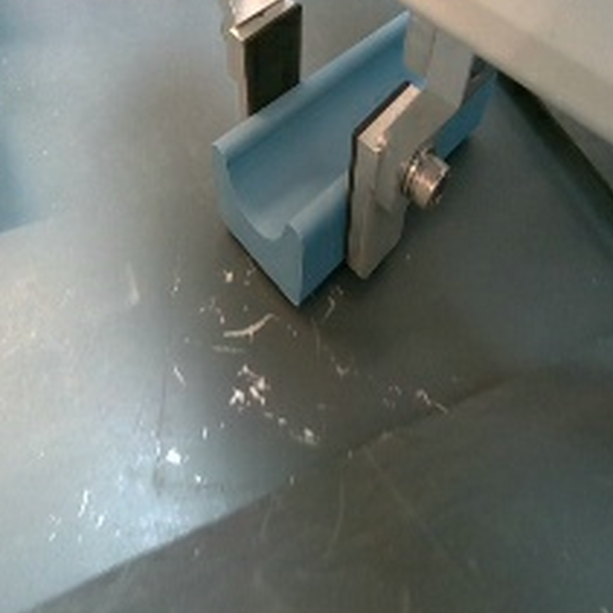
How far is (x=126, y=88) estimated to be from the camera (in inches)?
6.90

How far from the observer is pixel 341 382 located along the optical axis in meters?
0.127

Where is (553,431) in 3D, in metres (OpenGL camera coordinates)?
(0.052, -0.020, -0.097)

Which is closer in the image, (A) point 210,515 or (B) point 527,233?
(A) point 210,515

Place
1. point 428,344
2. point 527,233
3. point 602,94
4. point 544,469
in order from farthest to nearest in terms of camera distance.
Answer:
point 527,233, point 428,344, point 544,469, point 602,94

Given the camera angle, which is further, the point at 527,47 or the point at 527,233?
the point at 527,233

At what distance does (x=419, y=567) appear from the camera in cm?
7.6

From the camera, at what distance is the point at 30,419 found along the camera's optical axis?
0.116 metres

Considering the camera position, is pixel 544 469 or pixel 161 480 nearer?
pixel 544 469

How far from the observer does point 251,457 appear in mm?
116

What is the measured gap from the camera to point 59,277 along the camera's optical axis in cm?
13.5

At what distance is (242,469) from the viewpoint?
0.377 ft

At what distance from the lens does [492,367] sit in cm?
13.3

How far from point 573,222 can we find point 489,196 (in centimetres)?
3.0

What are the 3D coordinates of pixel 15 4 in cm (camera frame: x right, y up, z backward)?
(-13.1, 10.2, -19.5)

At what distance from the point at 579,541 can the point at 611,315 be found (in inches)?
3.68

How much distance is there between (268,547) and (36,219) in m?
0.113

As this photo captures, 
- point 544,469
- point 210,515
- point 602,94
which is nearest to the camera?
point 602,94

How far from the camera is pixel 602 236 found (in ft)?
0.524

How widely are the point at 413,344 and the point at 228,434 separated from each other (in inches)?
2.24

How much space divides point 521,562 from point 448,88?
0.248ft

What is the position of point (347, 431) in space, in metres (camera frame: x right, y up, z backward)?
(0.011, -0.025, -0.121)

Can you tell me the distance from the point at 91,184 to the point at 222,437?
3.31 inches
